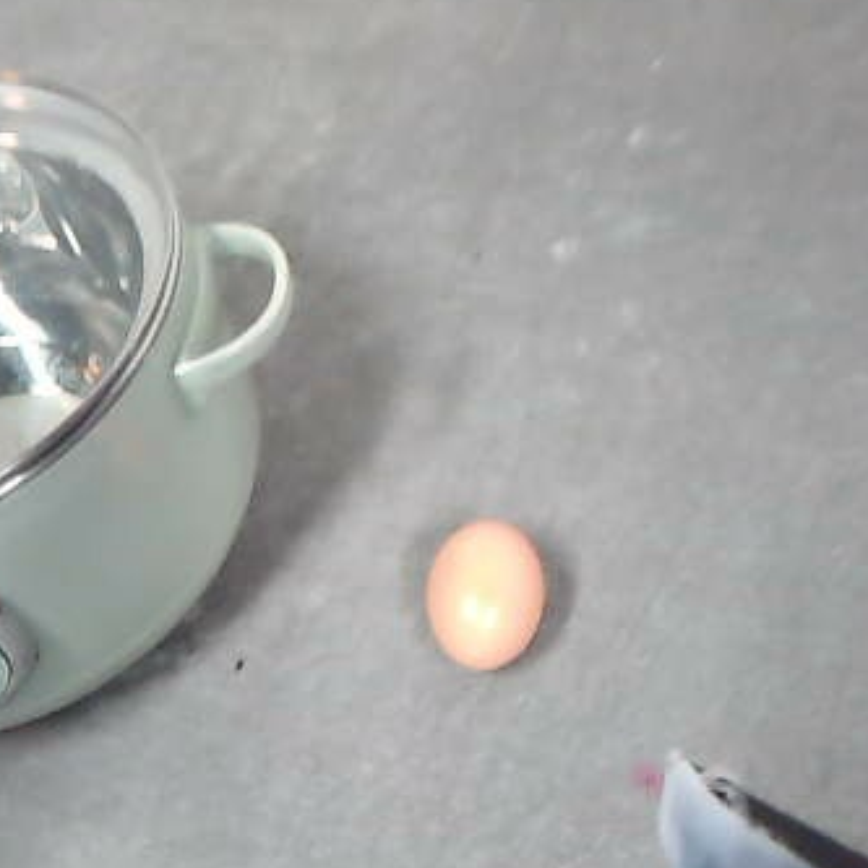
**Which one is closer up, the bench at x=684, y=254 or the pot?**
The pot

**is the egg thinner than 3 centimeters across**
No

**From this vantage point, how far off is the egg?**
42 centimeters

